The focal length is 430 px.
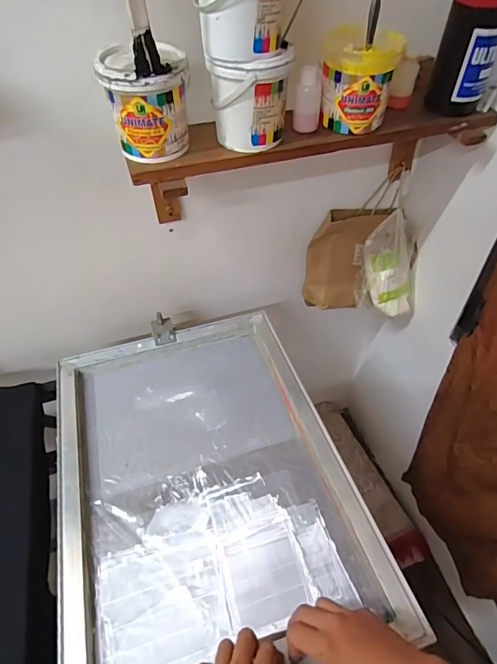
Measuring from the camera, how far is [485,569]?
3.565 feet

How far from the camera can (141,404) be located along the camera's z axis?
84.3 cm

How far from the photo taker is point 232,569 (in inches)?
24.73

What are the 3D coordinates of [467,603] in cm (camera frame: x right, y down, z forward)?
(66.3, 82.3, 128.8)

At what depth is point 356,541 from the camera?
0.637 meters

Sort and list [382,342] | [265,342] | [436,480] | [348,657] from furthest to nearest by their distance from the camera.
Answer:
[382,342] > [436,480] > [265,342] > [348,657]

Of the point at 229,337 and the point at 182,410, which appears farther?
the point at 229,337

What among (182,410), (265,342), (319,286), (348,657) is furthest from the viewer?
(319,286)

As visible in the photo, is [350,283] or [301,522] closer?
[301,522]

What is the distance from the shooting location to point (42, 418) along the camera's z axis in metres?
0.879

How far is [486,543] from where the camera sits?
107.1 centimetres

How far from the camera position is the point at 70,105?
0.749 metres

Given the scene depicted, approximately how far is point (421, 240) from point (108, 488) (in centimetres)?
88.8

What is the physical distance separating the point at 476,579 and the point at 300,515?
30.37 inches

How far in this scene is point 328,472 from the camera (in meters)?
0.707

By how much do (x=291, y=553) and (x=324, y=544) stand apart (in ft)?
0.175

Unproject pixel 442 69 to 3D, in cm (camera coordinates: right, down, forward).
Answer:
(32.6, -44.0, 71.3)

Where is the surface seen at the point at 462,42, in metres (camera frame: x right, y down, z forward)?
(0.334, -0.451, 0.664)

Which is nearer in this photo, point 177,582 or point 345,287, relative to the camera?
point 177,582

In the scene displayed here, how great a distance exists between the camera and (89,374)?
0.883 metres

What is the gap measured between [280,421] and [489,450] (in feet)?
1.806

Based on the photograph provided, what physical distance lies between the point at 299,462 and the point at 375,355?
0.780m

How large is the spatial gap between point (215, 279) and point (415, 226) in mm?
515
